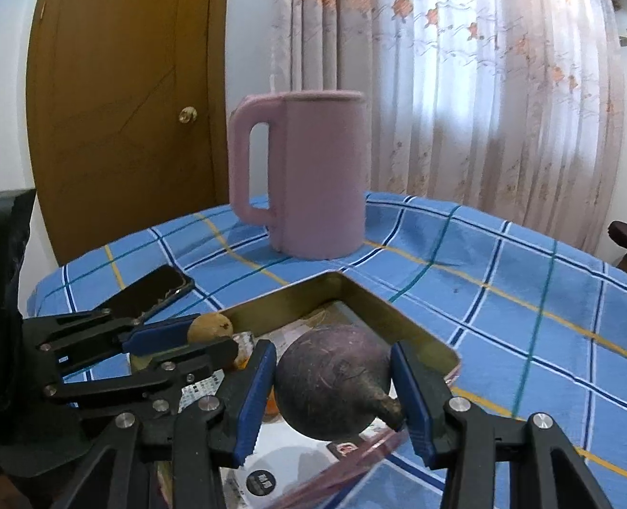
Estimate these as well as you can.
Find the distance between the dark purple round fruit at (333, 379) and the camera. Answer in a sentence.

The z-distance from the camera to the dark purple round fruit at (333, 379) is 9.6 centimeters.

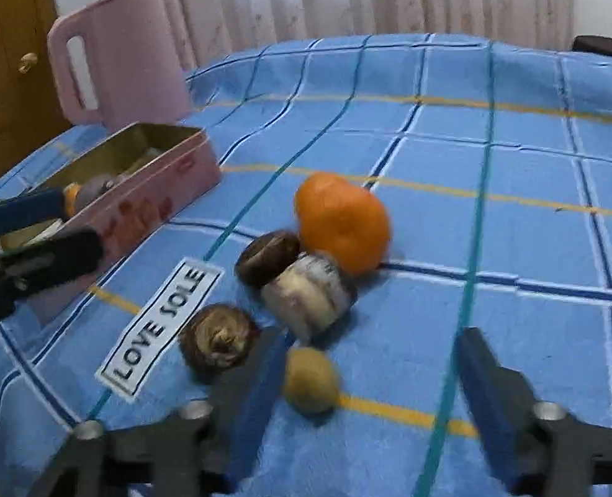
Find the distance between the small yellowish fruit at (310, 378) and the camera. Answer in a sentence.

The z-distance from the camera to the small yellowish fruit at (310, 378) is 13.8 centimeters.

